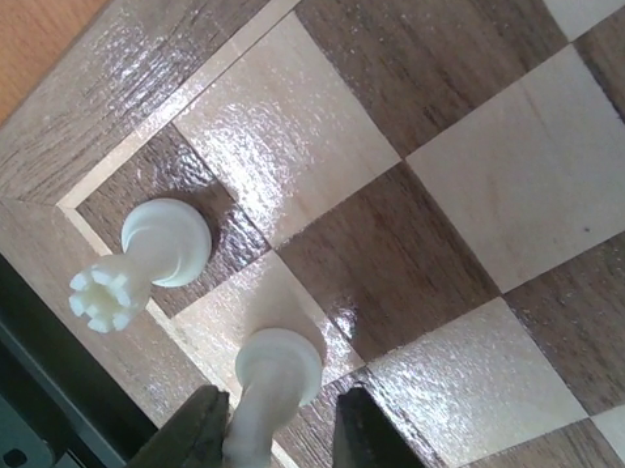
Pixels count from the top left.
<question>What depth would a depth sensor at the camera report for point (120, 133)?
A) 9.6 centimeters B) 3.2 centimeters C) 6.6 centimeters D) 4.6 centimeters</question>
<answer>A</answer>
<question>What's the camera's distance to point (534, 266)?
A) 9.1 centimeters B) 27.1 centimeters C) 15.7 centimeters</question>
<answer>A</answer>
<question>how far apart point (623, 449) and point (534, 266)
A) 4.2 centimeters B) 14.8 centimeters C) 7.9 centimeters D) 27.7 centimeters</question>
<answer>A</answer>
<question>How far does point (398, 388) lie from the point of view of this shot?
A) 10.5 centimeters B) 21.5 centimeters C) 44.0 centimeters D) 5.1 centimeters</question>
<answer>A</answer>
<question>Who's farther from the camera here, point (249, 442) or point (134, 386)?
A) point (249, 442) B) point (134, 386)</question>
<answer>B</answer>
